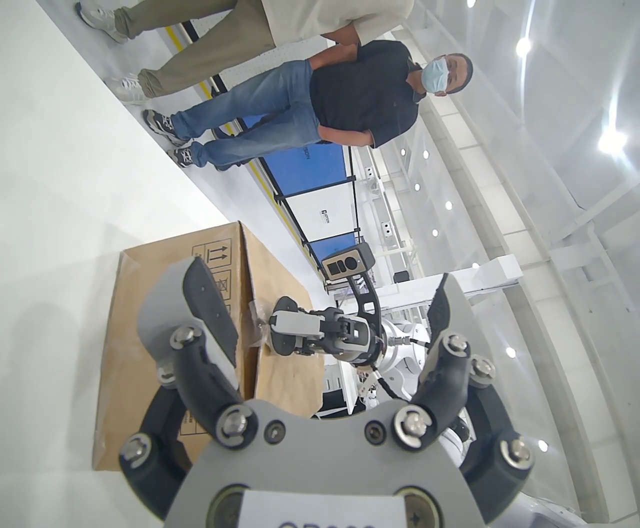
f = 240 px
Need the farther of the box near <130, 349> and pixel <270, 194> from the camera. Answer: Pixel <270, 194>.
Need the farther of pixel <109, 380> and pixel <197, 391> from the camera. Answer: Pixel <109, 380>.
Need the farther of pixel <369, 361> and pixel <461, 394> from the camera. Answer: Pixel <369, 361>.
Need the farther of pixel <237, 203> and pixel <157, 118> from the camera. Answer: Pixel <237, 203>.
